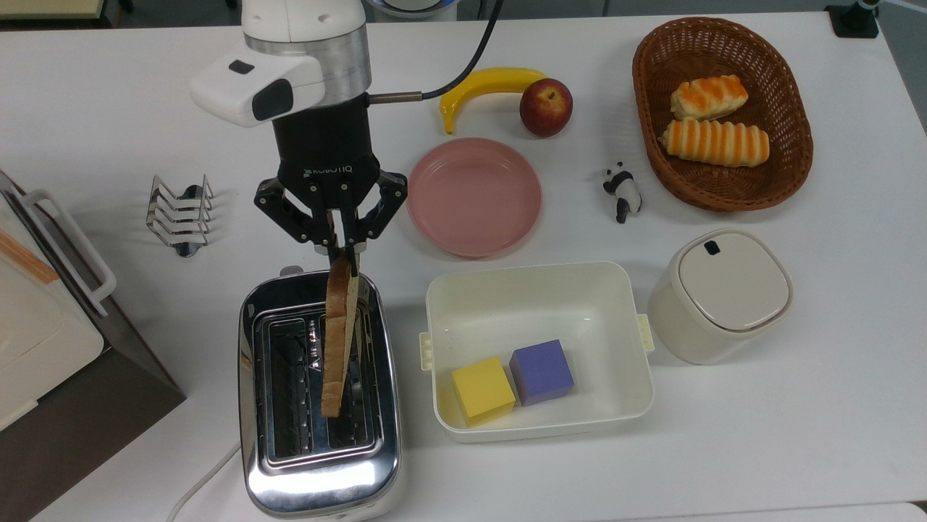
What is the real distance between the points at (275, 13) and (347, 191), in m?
0.154
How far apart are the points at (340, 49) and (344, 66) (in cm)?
1.2
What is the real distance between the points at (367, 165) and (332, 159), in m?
0.040
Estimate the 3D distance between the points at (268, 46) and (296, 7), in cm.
3.5
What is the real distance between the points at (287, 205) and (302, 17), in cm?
18.0
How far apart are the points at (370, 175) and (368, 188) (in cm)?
1.3
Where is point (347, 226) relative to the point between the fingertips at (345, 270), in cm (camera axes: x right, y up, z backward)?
0.9, 3.9, 4.4
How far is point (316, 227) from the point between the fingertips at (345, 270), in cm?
6.2
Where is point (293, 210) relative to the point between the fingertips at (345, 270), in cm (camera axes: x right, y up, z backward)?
-3.8, 5.3, 4.4
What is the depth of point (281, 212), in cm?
55.0
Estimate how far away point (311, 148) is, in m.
0.490
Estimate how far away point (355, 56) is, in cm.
46.1
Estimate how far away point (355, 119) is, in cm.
49.3
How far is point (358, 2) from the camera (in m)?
0.454
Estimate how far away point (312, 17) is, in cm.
42.8
